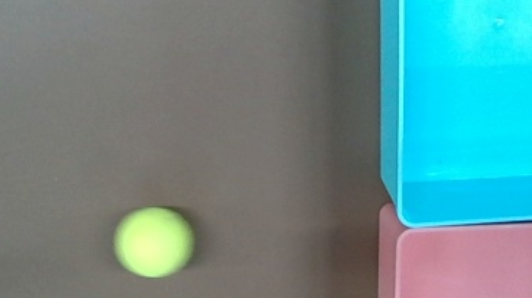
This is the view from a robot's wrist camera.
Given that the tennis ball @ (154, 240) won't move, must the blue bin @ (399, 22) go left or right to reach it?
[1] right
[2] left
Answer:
2
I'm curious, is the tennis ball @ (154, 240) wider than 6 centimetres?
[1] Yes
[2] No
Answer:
1
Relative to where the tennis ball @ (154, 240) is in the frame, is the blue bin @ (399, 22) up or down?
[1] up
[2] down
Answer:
1
